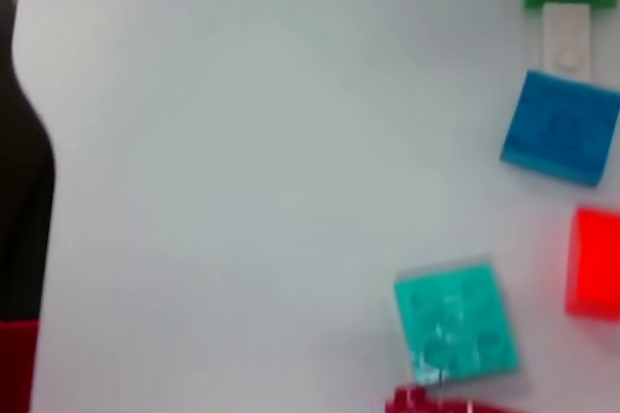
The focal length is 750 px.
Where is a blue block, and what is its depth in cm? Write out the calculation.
Pixel: (559, 136)
Edges: (549, 174), (574, 82)
Apparent size = sqrt((574 - 549)^2 + (174 - 82)^2) = 95 px
True size: about 3.3 cm
Depth = focal length * true size / apparent size = 750 * 3.3 / 95 = 26.1 cm
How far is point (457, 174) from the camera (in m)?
0.257
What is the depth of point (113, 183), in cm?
27.2
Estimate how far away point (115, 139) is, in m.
0.279
